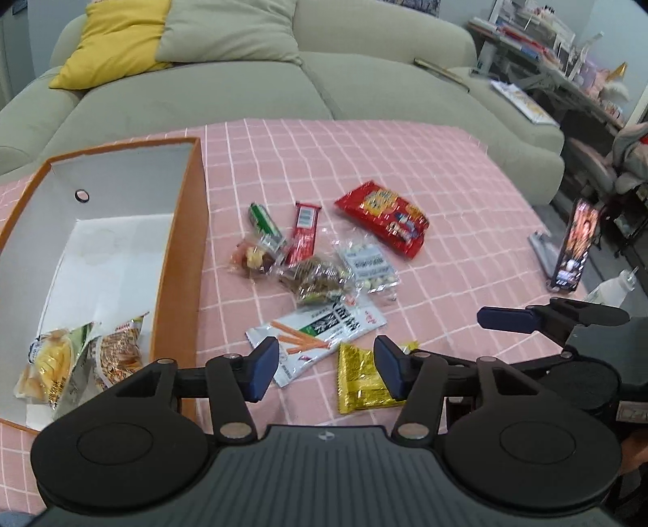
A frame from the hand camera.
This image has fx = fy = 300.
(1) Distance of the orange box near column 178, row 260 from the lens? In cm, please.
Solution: 21 centimeters
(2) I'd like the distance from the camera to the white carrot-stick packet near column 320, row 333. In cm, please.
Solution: 29 centimeters
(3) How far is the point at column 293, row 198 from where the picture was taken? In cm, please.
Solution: 41 centimeters
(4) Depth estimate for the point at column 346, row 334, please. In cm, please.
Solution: 30 centimeters
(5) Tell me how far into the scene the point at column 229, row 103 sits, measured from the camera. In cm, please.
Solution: 56 centimeters
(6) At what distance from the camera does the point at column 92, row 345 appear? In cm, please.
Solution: 20 centimeters
